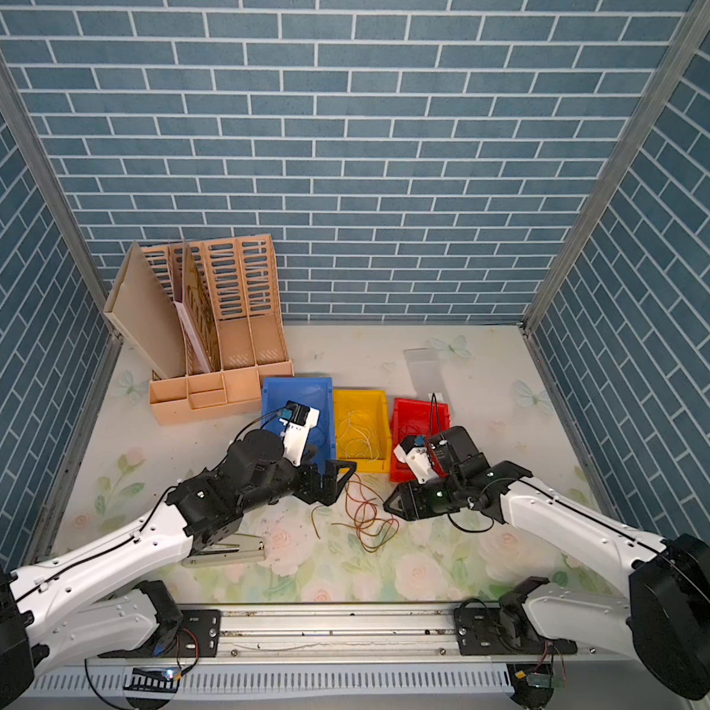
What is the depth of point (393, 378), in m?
1.127
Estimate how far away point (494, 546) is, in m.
0.856
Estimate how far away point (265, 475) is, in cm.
57.5
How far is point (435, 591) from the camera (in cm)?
80.4
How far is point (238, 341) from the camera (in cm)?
119.5
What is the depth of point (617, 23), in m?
0.742
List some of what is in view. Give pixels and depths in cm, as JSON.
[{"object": "peach desk file organizer", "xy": [236, 280], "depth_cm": 111.9}, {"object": "pink framed printed board", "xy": [193, 310], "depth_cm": 90.6}, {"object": "small green circuit board", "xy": [542, 680], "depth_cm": 71.7}, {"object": "beige folder board", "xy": [139, 300], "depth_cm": 99.0}]
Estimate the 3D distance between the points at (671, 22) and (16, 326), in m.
1.296
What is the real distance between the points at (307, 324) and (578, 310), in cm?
69.2
